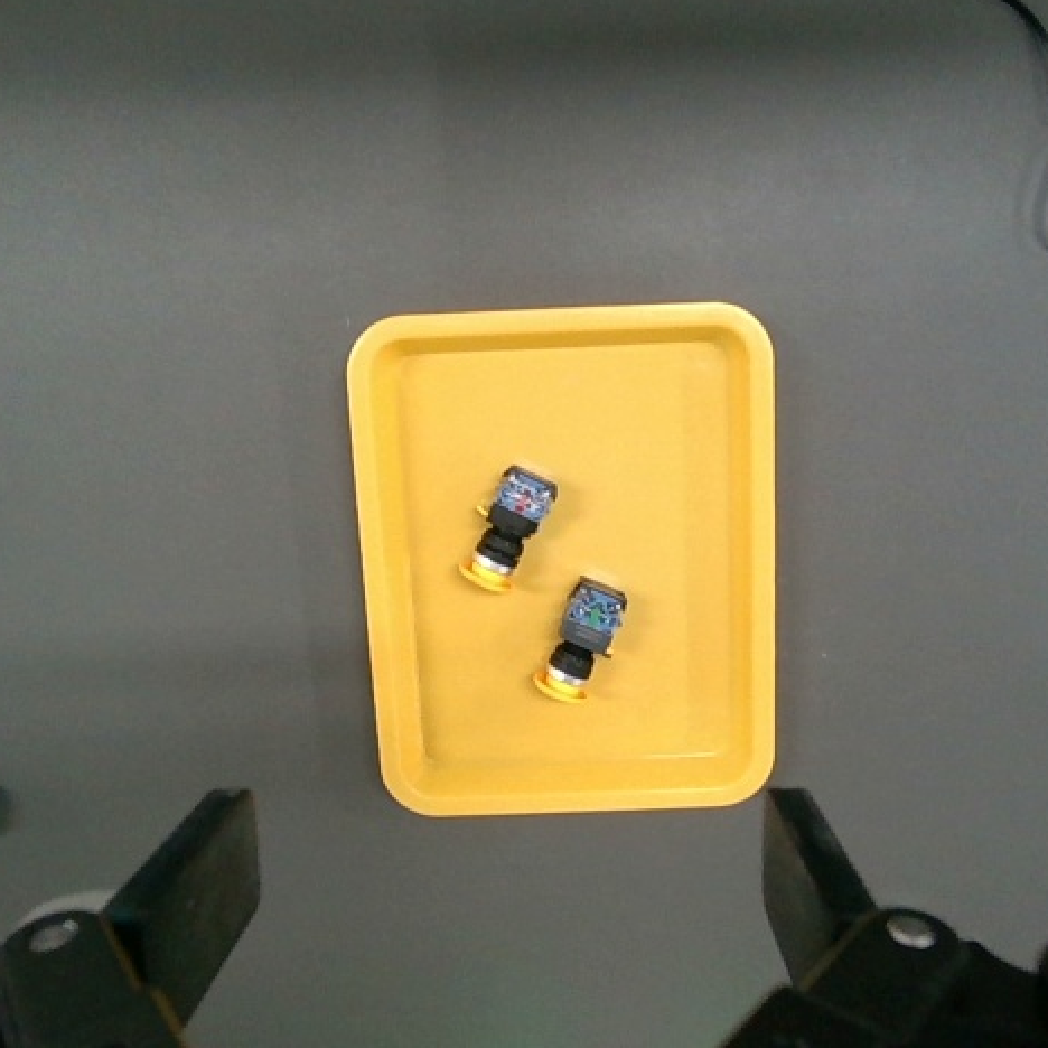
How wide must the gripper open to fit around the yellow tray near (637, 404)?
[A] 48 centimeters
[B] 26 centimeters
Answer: B
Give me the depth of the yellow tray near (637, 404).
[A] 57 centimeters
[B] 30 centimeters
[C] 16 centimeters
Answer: A
